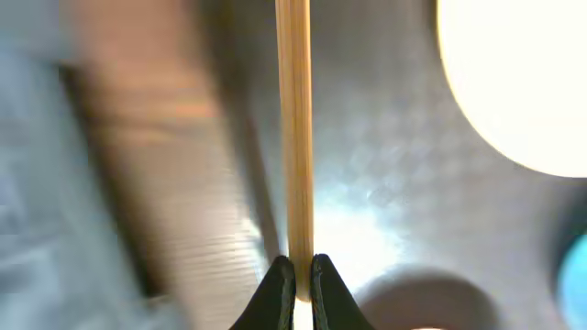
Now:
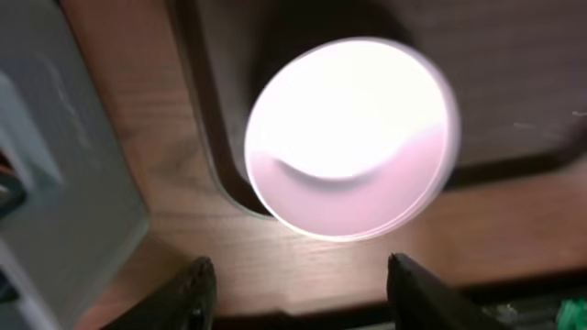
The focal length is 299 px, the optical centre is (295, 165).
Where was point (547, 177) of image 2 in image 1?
out of view
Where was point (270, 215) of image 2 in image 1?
out of view
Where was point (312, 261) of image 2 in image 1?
out of view
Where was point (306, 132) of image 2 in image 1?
out of view
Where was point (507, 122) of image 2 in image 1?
out of view
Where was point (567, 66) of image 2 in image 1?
out of view
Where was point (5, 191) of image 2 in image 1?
out of view
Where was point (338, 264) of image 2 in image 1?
out of view
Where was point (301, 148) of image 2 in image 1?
out of view
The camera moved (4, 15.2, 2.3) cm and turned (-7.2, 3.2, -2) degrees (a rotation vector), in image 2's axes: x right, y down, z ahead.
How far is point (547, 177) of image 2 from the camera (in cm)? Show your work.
Same point in image 1: out of view, so can't triangulate
Depth: about 24.2 cm
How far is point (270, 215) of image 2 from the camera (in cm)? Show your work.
Same point in image 1: out of view, so can't triangulate
Depth: about 23.6 cm
